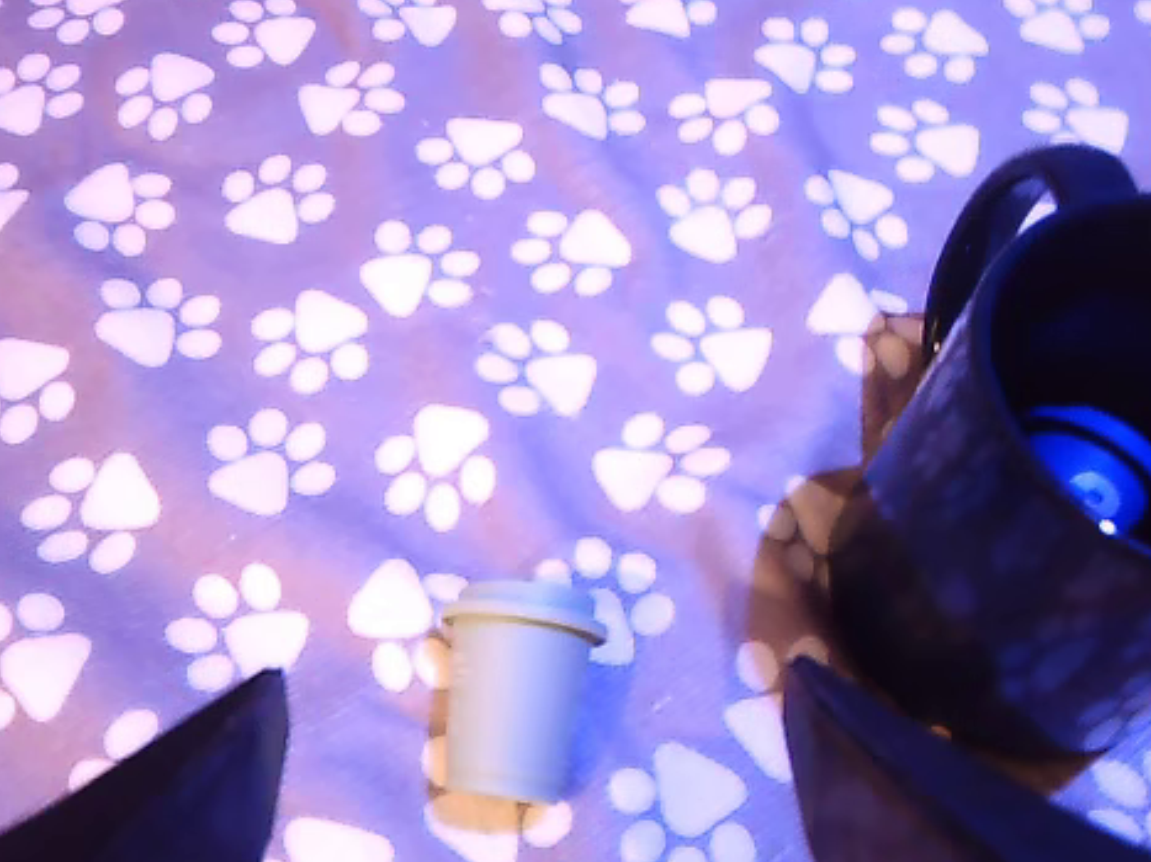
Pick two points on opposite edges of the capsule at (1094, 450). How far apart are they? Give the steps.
Actual size ≈ 2.8 cm
Edge pixels: (1057, 407), (1147, 511)
Apparent size = √((1147 - 1057)² + (511 - 407)²) = 138 px
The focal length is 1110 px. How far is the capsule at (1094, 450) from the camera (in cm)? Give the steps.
Depth = focal length · actual size / apparent size = 1110 · 2.8 / 138 = 22.5 cm
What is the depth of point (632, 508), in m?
0.277
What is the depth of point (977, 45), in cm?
35.6
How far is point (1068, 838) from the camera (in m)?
0.084
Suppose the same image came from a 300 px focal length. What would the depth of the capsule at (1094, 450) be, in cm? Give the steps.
Depth = focal length · actual size / apparent size = 300 · 2.8 / 138 = 6.1 cm
